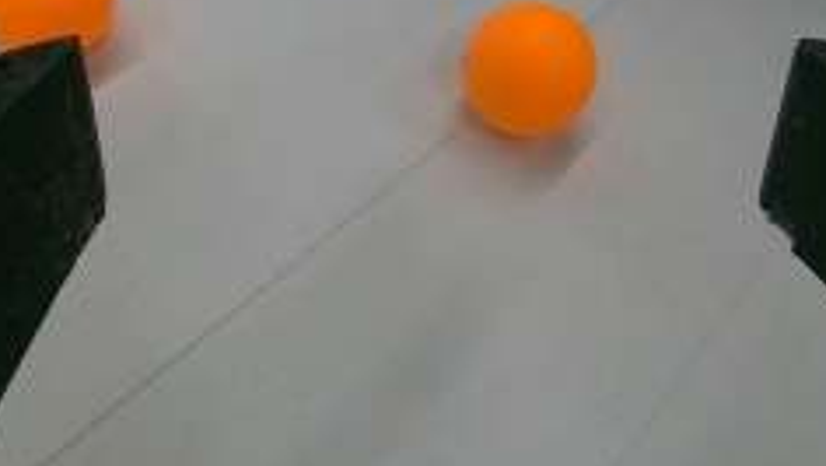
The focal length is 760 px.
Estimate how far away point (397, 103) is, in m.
0.24
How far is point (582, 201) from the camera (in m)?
0.23
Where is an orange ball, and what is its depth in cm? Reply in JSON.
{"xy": [530, 50], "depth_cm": 21.2}
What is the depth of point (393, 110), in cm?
23.9
